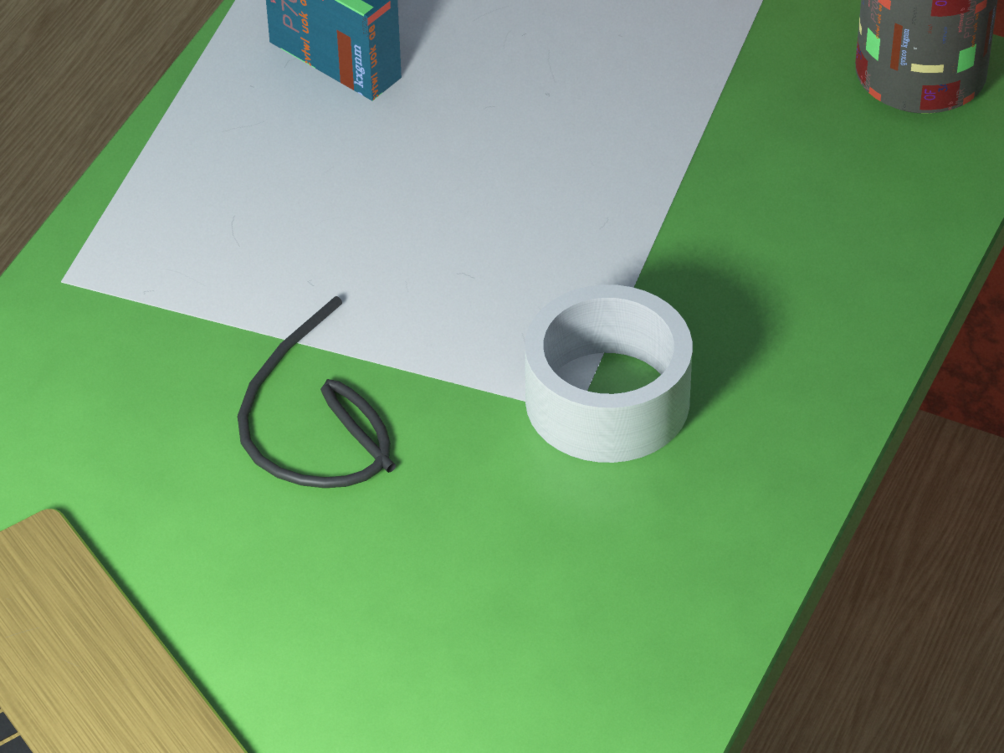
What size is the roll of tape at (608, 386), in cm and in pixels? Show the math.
True span: about 10.8 cm
Opposite edges: (608, 284), (608, 462)
Apparent span = 462 - 284 = 178 px
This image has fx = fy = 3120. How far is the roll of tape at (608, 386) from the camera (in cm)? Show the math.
Distance = focal length * true span / apparent span = 3120 * 10.8 / 178 = 189.3 cm
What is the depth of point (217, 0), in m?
3.267
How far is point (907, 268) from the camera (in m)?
1.918
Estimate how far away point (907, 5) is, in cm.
194.1
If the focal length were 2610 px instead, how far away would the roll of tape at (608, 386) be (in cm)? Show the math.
Distance = focal length * true span / apparent span = 2610 * 10.8 / 178 = 158.4 cm
